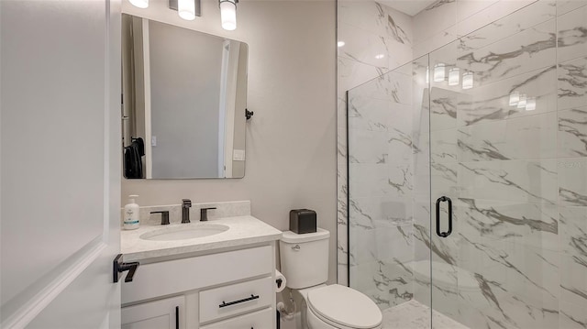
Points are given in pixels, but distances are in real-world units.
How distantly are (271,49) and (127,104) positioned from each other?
96 centimetres

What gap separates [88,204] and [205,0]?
1.55 meters

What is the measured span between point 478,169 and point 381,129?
0.72 metres

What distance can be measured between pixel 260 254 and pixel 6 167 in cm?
104

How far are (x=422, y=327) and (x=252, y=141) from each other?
1.85 meters

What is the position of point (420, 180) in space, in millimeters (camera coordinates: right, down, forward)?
(1017, 132, 2139)

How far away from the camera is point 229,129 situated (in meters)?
1.68

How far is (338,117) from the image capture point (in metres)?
2.11

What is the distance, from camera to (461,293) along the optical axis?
1903 mm

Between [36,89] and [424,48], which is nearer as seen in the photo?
[36,89]

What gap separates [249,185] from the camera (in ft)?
5.72

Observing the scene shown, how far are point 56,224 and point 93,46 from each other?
0.35m

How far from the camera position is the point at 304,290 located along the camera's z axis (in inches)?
66.8

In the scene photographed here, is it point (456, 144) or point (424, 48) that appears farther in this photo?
point (424, 48)

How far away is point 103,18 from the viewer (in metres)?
0.59

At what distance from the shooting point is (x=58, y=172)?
0.39 metres

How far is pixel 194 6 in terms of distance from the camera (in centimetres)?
154

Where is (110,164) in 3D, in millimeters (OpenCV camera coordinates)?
(-444, 0, 649)

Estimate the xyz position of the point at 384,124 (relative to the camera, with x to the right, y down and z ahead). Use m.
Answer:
(0.74, -0.33, 2.16)

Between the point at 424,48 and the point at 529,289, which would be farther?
the point at 424,48

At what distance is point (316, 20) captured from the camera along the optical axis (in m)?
2.01

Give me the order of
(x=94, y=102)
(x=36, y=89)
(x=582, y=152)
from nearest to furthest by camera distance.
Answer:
(x=36, y=89) → (x=94, y=102) → (x=582, y=152)

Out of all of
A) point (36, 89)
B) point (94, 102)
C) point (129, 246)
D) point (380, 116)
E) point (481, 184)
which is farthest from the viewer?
point (380, 116)
